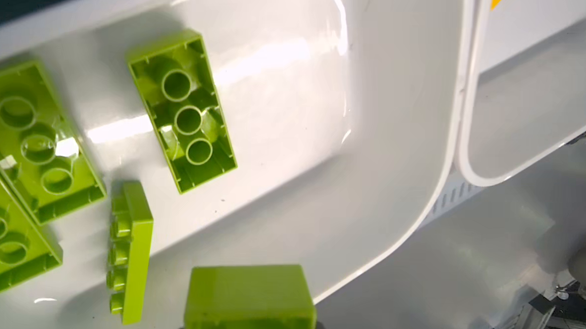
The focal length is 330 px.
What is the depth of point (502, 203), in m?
0.371
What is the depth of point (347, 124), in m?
0.216
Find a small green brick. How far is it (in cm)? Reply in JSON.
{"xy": [170, 68], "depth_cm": 13.8}
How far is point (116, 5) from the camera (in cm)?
8.1
